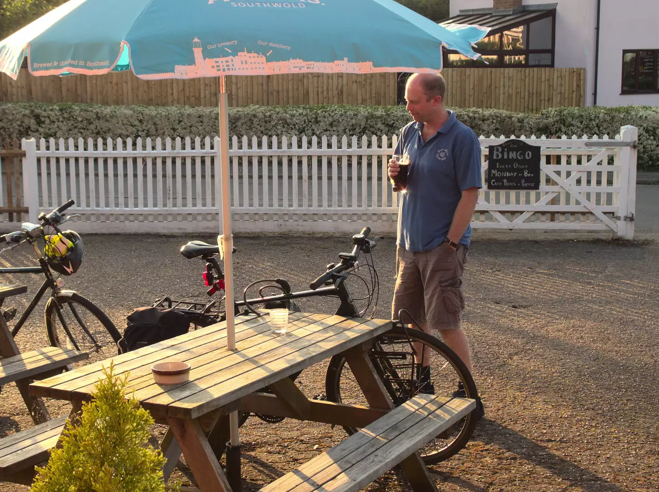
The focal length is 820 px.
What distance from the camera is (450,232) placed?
4.74 meters

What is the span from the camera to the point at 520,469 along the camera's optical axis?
14.1ft

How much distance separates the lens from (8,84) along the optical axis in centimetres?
2271

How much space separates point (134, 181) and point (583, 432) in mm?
15646

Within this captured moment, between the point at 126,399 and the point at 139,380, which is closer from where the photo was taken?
the point at 126,399

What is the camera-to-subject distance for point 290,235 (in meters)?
11.2

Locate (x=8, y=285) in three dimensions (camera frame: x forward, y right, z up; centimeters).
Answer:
(517, -200, -24)

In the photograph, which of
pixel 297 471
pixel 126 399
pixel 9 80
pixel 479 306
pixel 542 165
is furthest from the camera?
pixel 9 80

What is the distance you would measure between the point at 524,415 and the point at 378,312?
2.56m

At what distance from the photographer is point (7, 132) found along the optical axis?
20.1m

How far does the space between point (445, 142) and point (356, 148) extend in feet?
20.1

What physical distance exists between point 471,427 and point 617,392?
5.17ft

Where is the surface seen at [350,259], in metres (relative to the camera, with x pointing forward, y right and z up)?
(4.74, 0.12, -0.08)

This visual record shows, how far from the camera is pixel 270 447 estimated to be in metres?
4.64

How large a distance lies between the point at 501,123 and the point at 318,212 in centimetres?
1043

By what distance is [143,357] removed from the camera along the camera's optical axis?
3.77m

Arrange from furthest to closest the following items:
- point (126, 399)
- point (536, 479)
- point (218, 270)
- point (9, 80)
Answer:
point (9, 80) → point (218, 270) → point (536, 479) → point (126, 399)

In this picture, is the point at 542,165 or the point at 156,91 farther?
the point at 156,91

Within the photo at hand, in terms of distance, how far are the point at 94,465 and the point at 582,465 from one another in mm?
2862

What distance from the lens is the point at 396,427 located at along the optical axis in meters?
3.81

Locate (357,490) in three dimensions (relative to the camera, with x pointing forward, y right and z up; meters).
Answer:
(3.25, 0.11, -0.96)

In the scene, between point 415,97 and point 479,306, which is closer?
point 415,97

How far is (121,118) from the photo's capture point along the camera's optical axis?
798 inches
